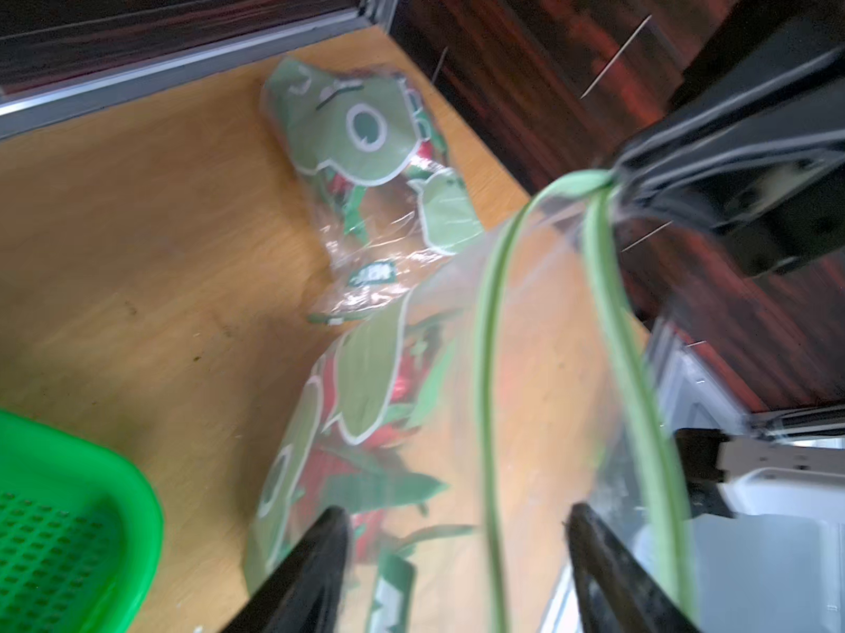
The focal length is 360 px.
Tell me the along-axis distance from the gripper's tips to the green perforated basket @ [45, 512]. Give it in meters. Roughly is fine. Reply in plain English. Only counting the approach direction, the green perforated basket @ [45, 512] is forward of the fingertip plane by 0.11 meters.
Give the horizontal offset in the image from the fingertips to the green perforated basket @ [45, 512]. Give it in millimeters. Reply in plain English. The left/right gap between the gripper fingers and the green perforated basket @ [45, 512] measures 294 millimeters left.
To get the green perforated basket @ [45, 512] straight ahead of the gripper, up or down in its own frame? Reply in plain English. In the gripper frame, the vertical direction toward the green perforated basket @ [45, 512] is down.
